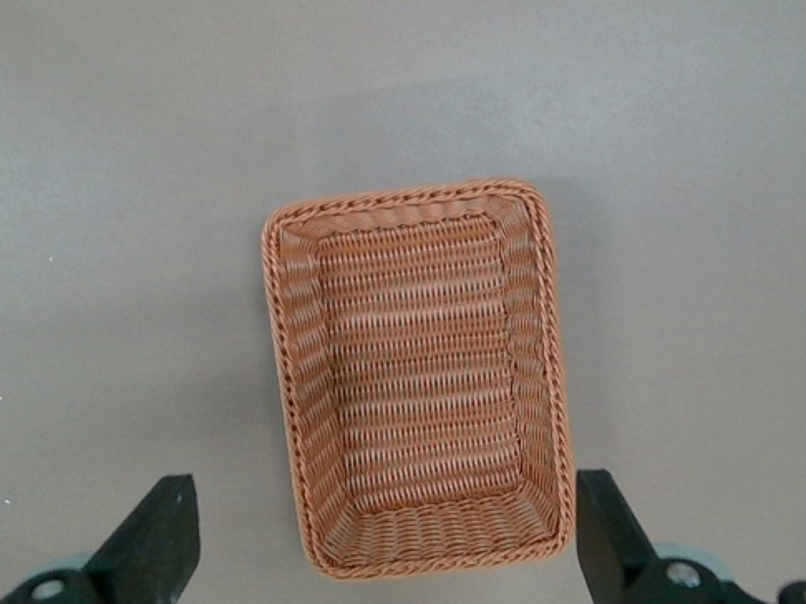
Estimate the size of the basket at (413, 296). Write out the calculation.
True size ≈ 34.0 cm
Edge pixels: (400, 191), (446, 570)
Size in pixels = √((446 - 400)² + (570 - 191)²) = 382 px
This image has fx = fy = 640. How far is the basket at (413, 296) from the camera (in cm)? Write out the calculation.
Depth = focal length × true size / size in pixels = 640 × 34.0 / 382 = 57.0 cm
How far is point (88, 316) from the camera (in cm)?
61.4
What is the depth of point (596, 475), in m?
0.143
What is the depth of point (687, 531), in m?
0.630
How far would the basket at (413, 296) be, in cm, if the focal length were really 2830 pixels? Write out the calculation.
Depth = focal length × true size / size in pixels = 2830 × 34.0 / 382 = 251.9 cm
